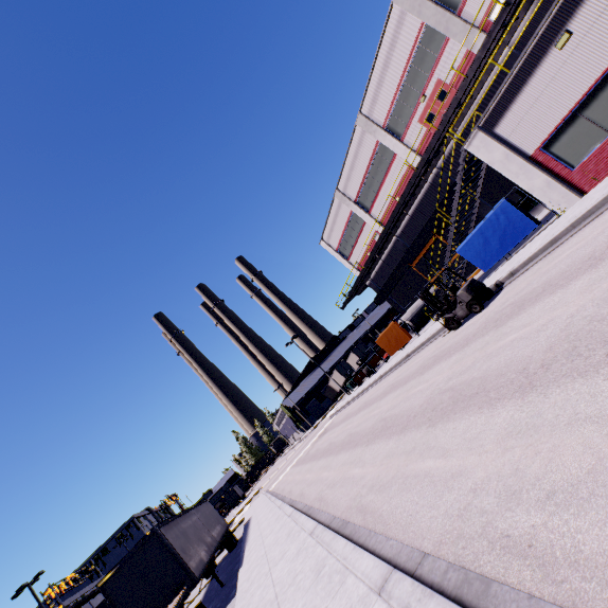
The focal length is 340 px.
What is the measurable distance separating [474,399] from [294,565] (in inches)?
212

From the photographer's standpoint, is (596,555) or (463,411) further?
(463,411)

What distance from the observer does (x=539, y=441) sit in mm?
4101

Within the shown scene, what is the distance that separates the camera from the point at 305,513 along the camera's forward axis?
469 inches

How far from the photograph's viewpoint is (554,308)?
705 centimetres

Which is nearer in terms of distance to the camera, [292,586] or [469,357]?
[292,586]

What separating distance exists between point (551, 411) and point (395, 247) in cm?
3000

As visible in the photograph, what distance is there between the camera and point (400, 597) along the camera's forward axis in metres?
3.54

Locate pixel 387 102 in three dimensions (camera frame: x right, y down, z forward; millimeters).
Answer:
(6170, -14776, 24615)

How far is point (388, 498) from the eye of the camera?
268 inches

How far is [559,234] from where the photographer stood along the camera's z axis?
1110cm

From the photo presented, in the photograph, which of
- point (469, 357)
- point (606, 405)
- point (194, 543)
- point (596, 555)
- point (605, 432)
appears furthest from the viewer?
point (194, 543)

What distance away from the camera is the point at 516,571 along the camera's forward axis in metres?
2.98

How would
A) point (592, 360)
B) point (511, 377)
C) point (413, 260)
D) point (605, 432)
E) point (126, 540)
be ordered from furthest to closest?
point (126, 540)
point (413, 260)
point (511, 377)
point (592, 360)
point (605, 432)

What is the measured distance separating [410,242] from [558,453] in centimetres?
2942

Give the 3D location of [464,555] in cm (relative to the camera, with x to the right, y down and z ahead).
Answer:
(178, 277, 370)

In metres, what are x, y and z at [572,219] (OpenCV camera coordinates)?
(8.74, -2.73, 10.77)

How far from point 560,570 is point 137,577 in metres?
16.3

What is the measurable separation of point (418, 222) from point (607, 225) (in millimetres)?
19673

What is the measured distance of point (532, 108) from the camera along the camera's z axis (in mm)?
12358

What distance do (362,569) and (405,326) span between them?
27.6 metres

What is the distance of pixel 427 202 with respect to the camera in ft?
89.8
